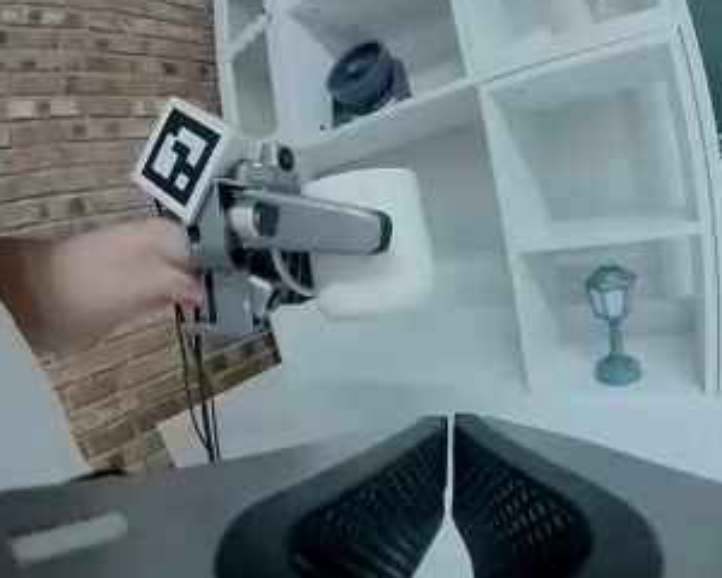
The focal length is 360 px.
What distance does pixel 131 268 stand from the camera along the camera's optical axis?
0.826ft

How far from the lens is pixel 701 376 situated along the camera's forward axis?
37.4cm

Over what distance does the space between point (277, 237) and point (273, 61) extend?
71.9cm

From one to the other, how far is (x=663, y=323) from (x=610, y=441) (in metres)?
0.347

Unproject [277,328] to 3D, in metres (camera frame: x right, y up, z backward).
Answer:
(-0.229, -0.109, -1.028)

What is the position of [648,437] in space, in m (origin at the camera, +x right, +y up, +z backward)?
(0.346, -0.201, -0.353)

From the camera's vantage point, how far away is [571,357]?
59.7 cm

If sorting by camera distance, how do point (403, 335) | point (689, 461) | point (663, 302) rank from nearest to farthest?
point (689, 461) < point (663, 302) < point (403, 335)

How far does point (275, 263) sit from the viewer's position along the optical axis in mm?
257

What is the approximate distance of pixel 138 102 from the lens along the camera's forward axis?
872 millimetres

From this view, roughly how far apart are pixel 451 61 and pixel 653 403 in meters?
0.793

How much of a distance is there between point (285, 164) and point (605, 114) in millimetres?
667

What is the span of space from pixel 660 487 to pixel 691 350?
633mm

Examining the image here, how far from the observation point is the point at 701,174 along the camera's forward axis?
11.51 inches

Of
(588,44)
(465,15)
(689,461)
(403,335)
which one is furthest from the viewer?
(403,335)

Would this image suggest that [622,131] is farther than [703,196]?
Yes

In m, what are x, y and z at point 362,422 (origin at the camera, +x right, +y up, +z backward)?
(-0.003, -0.237, -0.643)

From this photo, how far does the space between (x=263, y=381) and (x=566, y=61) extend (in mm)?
947

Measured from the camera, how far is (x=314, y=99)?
2.515 ft

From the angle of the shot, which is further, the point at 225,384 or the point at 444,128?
the point at 225,384

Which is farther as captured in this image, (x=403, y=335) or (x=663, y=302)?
(x=403, y=335)

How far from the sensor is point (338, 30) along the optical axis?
79.0 cm

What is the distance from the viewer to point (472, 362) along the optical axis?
0.727 metres
